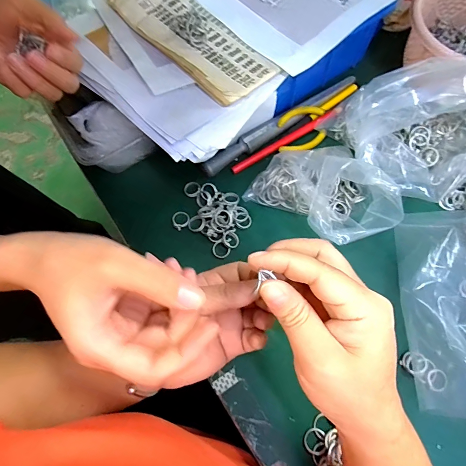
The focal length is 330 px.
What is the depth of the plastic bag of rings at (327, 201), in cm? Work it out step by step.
Opposite edges: (270, 160), (399, 223)
Real span ≈ 16.0 cm
Apparent span = √((399 − 270)² + (223 − 160)²) = 144 px
Distance = focal length × real span / apparent span = 330 × 16.0 / 144 = 36.7 cm
